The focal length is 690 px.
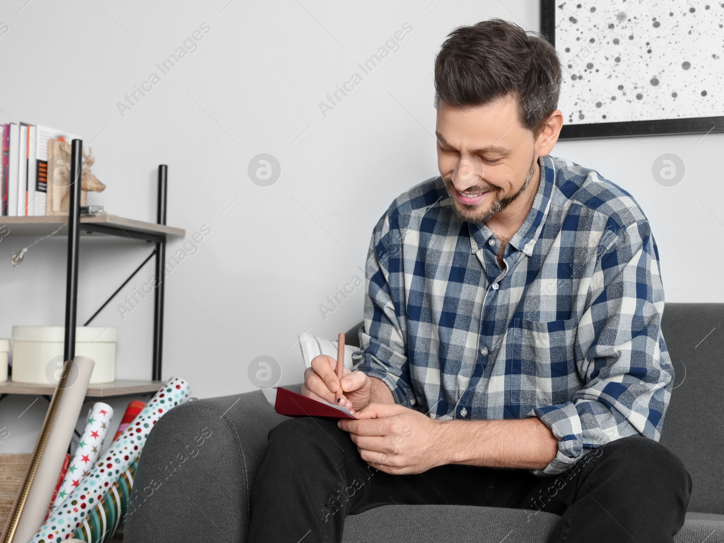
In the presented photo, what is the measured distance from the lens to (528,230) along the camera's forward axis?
4.09ft

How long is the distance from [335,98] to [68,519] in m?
1.22

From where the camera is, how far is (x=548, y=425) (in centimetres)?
103

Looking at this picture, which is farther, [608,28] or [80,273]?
[80,273]

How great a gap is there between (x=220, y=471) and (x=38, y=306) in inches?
53.7

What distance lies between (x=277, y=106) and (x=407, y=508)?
4.17 ft

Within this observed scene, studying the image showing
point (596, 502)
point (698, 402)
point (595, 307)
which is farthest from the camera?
point (698, 402)

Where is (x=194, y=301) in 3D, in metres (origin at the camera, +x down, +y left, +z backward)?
(0.09, 0.49, -2.01)

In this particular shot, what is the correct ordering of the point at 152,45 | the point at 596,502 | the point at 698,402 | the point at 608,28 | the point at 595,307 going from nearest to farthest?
1. the point at 596,502
2. the point at 595,307
3. the point at 698,402
4. the point at 608,28
5. the point at 152,45

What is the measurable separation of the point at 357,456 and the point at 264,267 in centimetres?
94

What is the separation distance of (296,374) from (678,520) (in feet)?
3.93

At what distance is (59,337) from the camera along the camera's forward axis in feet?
5.78

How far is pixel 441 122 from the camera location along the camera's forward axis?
1187mm

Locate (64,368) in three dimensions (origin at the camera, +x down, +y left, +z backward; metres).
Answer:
(0.23, 0.71, -1.65)

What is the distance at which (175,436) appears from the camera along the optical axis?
1045 mm

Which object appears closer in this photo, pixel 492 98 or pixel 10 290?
pixel 492 98

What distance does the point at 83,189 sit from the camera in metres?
1.86

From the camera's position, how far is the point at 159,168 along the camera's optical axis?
6.58 feet

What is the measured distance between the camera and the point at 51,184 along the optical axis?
185 centimetres

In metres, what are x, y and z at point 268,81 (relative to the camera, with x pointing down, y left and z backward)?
(-0.54, 0.27, -1.96)

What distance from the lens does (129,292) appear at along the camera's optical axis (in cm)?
207

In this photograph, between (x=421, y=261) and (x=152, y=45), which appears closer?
(x=421, y=261)

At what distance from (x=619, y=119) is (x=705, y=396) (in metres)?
0.70
